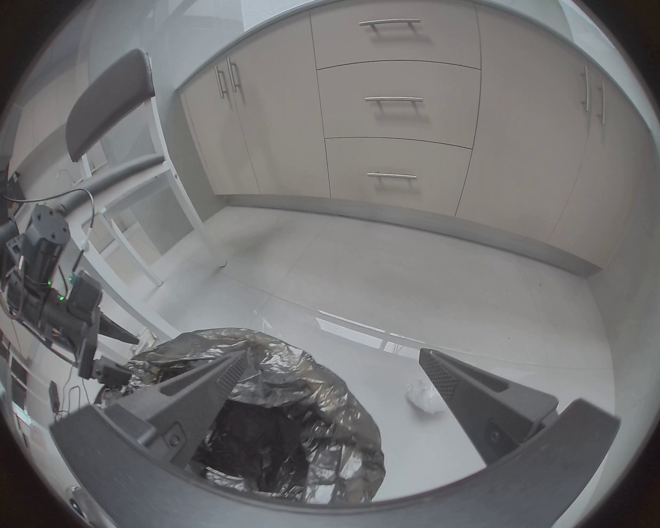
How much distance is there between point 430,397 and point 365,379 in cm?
13.2

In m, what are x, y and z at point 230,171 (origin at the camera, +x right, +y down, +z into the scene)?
(-0.504, -0.474, 0.770)

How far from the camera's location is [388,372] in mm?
321

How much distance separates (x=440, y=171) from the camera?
43.5 cm

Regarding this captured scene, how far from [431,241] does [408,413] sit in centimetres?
55.3

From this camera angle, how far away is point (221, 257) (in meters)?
0.62

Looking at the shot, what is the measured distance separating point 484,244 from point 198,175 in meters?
1.45

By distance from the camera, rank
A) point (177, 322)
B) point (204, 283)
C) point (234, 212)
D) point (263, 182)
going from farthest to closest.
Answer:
point (234, 212) → point (263, 182) → point (204, 283) → point (177, 322)

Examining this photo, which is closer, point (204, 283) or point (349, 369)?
point (349, 369)

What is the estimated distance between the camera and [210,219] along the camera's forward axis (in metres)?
0.96

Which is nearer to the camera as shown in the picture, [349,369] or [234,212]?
[349,369]

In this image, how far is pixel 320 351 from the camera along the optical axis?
373 millimetres

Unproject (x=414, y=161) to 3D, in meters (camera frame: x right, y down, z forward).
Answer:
(0.250, -0.305, 0.453)

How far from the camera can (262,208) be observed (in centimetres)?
95.6

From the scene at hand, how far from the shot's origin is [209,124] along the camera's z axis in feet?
2.00

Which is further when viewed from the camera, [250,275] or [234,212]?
[234,212]

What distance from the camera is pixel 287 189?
72.1 cm

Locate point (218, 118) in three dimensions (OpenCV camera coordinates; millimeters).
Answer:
(-496, -653, 570)

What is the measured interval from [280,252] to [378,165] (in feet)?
1.48

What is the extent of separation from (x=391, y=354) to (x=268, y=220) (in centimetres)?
77.2

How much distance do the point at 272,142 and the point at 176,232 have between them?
2.372 ft

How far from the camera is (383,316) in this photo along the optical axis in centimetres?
41.8

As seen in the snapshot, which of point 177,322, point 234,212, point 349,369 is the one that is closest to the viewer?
point 349,369
